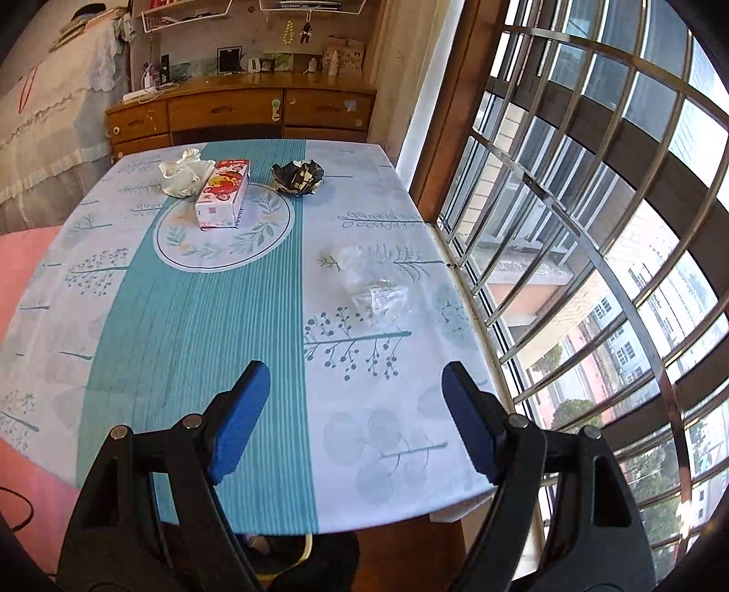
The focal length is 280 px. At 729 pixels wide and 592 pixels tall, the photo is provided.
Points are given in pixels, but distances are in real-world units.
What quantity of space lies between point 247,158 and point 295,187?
202 millimetres

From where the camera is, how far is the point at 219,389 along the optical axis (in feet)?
0.678

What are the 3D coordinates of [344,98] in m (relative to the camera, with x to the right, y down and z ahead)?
(-0.048, -0.708, 0.880)

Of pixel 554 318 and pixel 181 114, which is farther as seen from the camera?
pixel 181 114

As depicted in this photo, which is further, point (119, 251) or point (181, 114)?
point (181, 114)

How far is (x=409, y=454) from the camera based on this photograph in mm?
199

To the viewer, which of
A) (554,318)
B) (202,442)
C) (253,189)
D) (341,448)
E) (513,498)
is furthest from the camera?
(554,318)

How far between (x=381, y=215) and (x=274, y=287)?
20.0cm

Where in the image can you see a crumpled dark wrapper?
[299,178]

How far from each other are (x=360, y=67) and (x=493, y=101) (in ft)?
2.503

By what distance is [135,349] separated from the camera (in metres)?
0.207

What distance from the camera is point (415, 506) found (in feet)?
0.556

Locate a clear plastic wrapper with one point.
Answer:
[374, 289]

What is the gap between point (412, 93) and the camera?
613mm

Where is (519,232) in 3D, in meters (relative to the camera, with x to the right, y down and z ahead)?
(0.410, -0.139, 0.616)

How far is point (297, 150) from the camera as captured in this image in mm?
522

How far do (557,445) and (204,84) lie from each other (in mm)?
1343

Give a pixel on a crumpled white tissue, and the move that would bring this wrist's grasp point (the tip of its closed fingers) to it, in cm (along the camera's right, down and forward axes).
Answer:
(183,175), offset (-26.1, -20.3, 20.8)

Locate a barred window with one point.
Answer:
(592,227)

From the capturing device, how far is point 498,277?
2.432ft

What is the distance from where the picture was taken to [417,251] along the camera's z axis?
36.5 cm
